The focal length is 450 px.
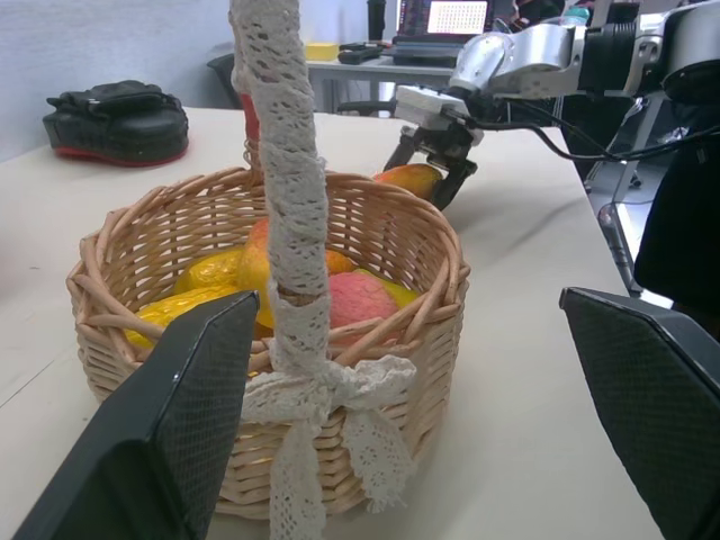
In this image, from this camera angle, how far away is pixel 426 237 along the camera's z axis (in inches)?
10.26

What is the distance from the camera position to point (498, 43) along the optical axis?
37.8cm

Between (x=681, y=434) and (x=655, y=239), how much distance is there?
754mm

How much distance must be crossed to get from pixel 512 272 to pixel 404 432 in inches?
9.52

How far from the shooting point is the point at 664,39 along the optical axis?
340 millimetres

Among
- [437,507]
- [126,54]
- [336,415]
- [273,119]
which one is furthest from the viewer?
[126,54]

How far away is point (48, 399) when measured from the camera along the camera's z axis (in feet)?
0.850

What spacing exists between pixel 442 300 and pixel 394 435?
5.3cm

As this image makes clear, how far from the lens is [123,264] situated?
0.769 feet

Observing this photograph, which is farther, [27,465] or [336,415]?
[27,465]

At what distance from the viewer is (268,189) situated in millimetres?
109

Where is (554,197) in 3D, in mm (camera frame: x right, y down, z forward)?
(230, -88, 517)

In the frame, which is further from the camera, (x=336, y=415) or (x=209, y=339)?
(x=336, y=415)

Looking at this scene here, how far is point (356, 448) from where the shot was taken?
0.153 meters

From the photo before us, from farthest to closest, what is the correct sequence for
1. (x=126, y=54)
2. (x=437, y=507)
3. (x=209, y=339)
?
(x=126, y=54) → (x=437, y=507) → (x=209, y=339)

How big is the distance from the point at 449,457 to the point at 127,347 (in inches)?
6.57

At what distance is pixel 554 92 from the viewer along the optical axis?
1.219 feet

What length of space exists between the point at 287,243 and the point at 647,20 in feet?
1.288

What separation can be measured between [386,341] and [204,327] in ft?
0.267

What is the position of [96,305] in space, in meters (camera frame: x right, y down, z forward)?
(-0.097, 0.012, 0.164)

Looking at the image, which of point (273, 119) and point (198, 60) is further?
point (198, 60)

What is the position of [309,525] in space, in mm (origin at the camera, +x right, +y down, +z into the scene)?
(-16, 86, 149)

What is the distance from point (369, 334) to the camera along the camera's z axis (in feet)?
0.470
